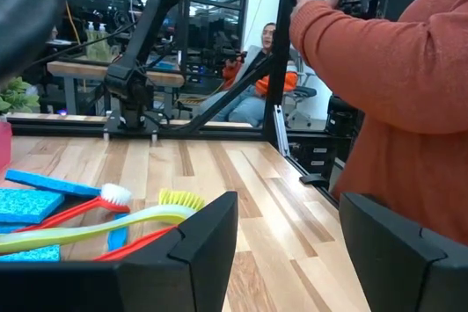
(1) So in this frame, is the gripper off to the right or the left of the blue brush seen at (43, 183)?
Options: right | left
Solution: right
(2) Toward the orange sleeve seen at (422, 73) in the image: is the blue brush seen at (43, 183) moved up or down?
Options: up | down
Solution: up
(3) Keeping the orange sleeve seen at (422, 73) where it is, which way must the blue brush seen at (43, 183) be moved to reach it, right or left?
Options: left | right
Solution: right
